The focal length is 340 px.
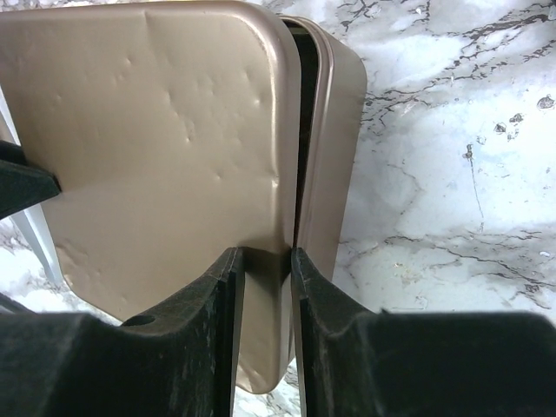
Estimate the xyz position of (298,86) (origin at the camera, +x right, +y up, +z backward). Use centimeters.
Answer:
(0.6, 4.5, -12.3)

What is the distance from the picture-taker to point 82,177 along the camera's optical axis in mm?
190

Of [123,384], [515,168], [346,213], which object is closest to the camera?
[123,384]

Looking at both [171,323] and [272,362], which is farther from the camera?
[272,362]

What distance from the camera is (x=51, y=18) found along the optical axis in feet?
0.502

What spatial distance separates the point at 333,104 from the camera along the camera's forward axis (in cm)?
14.0

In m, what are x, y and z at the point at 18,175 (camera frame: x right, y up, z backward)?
(-0.147, 0.020, -0.189)

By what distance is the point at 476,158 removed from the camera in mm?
165

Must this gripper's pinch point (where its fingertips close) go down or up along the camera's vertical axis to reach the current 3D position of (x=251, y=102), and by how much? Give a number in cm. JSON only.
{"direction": "up", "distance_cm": 5.8}

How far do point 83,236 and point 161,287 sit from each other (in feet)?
0.221

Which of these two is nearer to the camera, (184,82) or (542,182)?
(184,82)

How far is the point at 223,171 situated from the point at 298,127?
0.035 metres

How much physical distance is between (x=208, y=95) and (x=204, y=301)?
0.079 m

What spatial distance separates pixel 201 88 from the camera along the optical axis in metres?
0.128

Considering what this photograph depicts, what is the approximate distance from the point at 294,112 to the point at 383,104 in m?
0.079

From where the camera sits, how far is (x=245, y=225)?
142 mm

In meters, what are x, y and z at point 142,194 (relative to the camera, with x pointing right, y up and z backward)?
(-0.068, 0.008, -0.169)

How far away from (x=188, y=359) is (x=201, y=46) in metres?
0.106

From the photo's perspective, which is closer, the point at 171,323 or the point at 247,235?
the point at 171,323

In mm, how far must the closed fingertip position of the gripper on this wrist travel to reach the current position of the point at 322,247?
44

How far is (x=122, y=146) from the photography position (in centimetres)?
16.3

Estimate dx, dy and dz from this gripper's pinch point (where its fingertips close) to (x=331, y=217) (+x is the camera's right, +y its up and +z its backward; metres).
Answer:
(0.033, 0.016, -0.034)

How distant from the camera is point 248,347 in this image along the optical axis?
0.165 m

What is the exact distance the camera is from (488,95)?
0.517 ft

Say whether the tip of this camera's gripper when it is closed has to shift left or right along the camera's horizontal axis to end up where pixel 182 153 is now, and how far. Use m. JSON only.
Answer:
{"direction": "left", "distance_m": 0.036}

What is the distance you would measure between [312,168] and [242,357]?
0.100 meters

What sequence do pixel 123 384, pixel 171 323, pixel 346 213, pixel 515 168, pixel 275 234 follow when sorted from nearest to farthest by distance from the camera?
pixel 123 384 < pixel 171 323 < pixel 275 234 < pixel 515 168 < pixel 346 213
